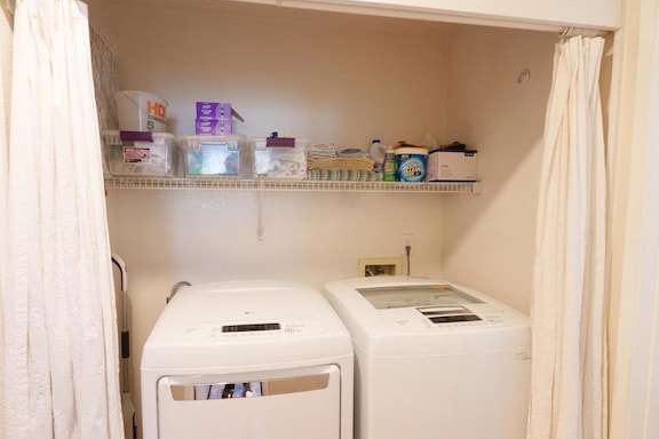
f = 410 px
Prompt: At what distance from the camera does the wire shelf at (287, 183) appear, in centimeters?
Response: 176.2

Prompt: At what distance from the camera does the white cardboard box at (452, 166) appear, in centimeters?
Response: 180.9

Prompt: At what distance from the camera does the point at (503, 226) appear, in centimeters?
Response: 172.9

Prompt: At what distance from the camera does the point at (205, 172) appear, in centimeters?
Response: 160.6

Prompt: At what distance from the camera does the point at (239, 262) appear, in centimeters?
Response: 195.5

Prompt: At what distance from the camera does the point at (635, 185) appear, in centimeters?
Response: 123.6

